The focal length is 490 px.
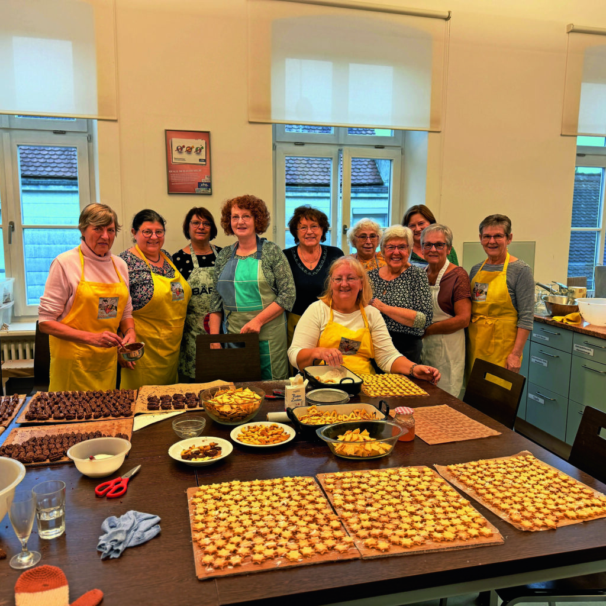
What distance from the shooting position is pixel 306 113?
383cm

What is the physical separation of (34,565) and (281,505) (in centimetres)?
55

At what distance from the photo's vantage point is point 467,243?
14.3ft

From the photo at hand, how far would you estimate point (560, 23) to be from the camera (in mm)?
4324

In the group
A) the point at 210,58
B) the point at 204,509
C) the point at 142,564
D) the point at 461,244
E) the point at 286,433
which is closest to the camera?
the point at 142,564

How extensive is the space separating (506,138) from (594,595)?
3.91 meters

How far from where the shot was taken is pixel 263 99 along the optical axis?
3701 millimetres

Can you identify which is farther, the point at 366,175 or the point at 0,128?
the point at 366,175

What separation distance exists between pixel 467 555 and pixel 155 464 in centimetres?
89

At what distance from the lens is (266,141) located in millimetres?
3773

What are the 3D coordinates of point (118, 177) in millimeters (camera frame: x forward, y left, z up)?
(3514, 1319, 900)

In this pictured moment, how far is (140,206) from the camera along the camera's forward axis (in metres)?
3.59

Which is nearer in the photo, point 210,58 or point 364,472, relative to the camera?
point 364,472

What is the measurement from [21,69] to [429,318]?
10.3ft

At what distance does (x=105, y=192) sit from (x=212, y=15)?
1494 millimetres

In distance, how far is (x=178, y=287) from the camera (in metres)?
2.90

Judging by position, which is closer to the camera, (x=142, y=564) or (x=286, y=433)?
(x=142, y=564)

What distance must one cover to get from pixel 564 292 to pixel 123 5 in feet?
12.3

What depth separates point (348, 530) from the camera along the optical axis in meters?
1.14

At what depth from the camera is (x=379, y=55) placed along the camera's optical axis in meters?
3.94

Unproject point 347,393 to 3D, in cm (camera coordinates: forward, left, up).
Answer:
(203, -18, -37)

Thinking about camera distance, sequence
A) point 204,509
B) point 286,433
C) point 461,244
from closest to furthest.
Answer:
point 204,509 → point 286,433 → point 461,244

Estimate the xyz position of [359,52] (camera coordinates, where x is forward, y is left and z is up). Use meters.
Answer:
(3.89, -0.45, 1.98)
